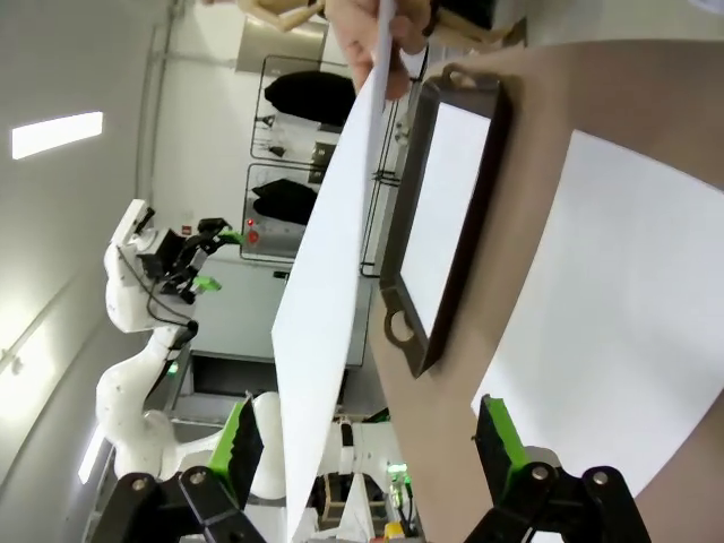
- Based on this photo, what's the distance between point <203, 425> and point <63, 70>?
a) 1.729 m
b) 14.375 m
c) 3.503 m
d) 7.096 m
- c) 3.503 m
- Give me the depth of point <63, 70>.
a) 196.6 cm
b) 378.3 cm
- a) 196.6 cm
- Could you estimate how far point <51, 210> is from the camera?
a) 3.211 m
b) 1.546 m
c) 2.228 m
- c) 2.228 m
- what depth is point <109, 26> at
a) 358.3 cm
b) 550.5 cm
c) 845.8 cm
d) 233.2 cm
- d) 233.2 cm
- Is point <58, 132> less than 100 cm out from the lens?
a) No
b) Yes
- a) No
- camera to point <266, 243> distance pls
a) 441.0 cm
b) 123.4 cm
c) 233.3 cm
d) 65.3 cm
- a) 441.0 cm
